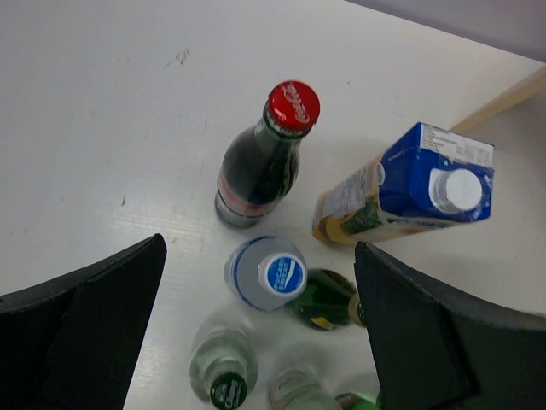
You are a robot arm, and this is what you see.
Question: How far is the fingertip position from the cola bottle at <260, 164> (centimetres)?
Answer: 8.7

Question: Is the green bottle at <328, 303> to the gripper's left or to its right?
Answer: right

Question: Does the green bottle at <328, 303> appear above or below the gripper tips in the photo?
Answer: below

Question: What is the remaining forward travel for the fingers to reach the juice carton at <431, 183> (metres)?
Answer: 0.086

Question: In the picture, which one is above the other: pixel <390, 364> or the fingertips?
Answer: the fingertips

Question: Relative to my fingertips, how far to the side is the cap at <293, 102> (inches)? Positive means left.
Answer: -0.6

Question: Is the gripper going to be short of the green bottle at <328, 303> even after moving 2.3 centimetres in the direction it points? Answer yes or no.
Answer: yes

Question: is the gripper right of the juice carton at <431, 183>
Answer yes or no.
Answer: no

